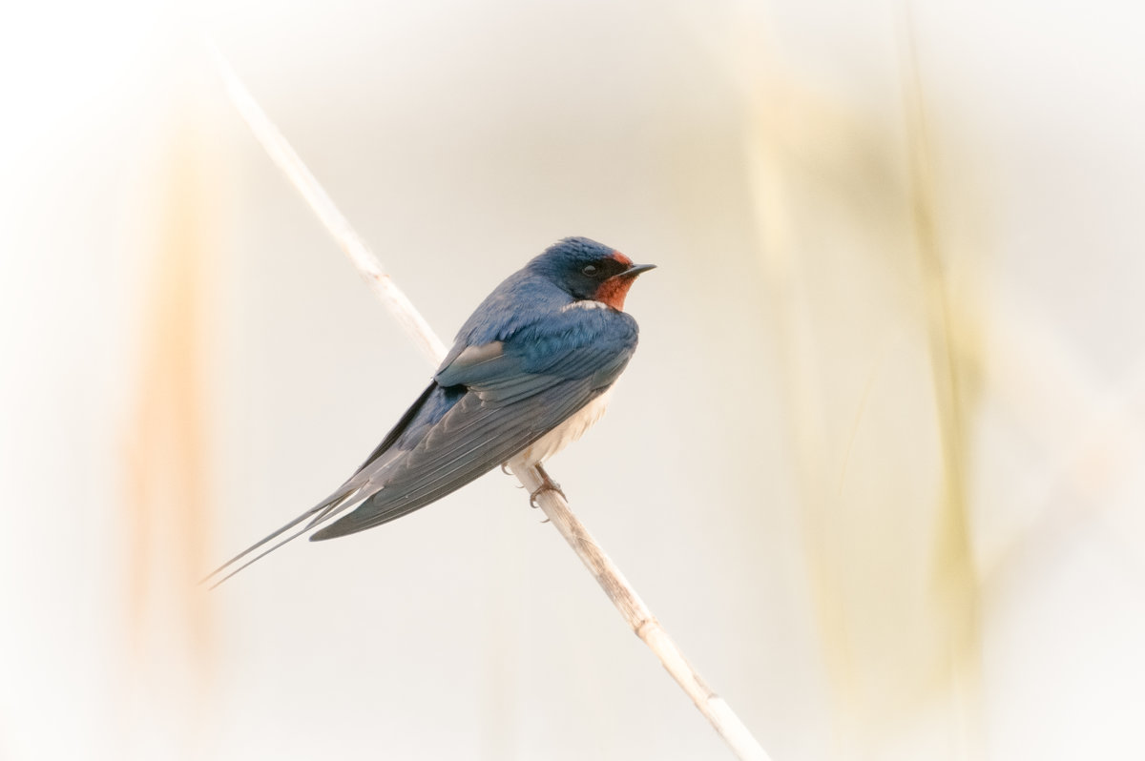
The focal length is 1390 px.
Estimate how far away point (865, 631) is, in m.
0.316
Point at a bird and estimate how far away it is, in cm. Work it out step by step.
Pixel: (494, 395)
Edge pixels: (213, 587), (653, 264)
Apparent size = √((653 − 213)² + (587 − 264)²) = 546 px
True size ≈ 17.0 cm
Distance = focal length × true size ÷ apparent size = 1390 × 17.0 ÷ 546 = 43.3 cm
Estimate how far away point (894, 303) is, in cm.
34.1
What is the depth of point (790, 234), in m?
0.342
